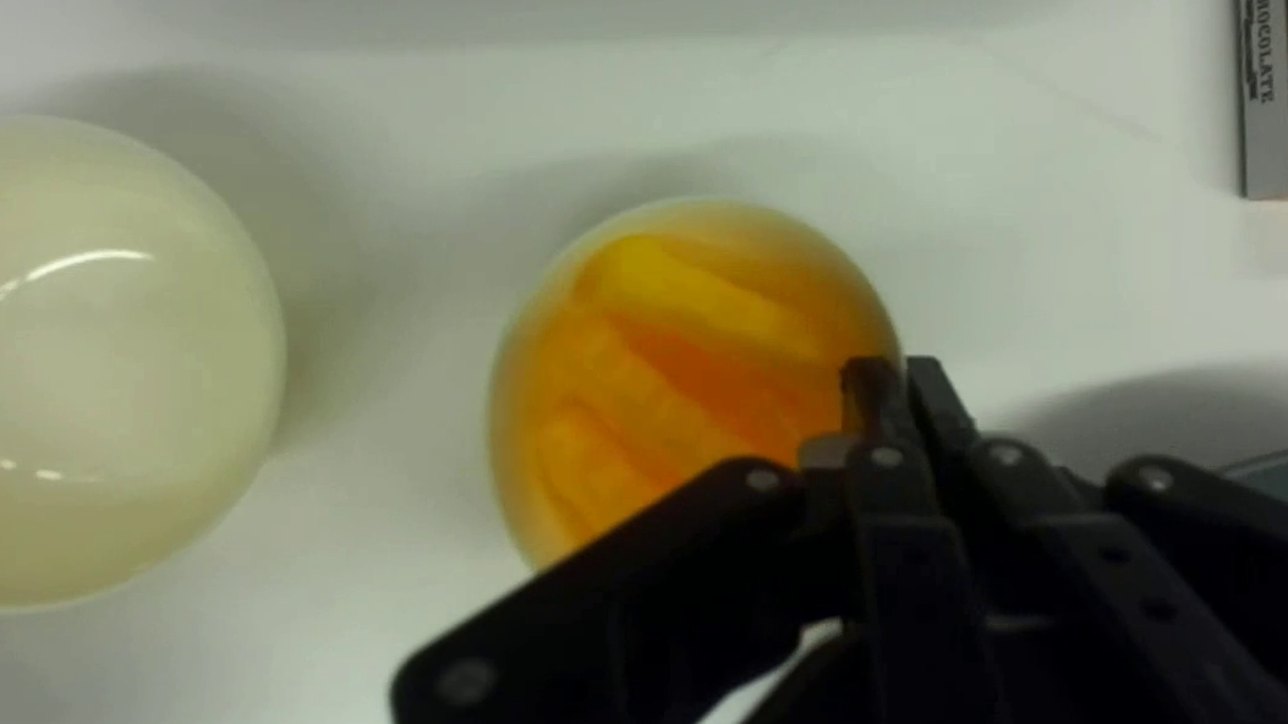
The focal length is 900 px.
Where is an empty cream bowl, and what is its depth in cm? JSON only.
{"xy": [96, 385], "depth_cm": 17.3}
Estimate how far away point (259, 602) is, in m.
0.194
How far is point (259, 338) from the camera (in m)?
0.173
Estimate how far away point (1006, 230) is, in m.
0.221
